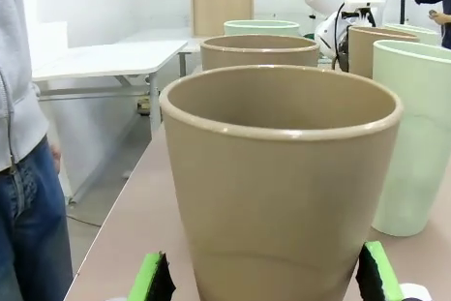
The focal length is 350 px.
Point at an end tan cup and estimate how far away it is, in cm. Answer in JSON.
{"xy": [282, 149], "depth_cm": 8.4}
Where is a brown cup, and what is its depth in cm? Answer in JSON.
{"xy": [228, 50], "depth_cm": 21.2}
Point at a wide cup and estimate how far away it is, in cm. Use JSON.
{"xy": [431, 77], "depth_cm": 20.9}
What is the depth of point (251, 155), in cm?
8.6
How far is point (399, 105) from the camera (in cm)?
10.2
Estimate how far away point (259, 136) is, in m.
0.084
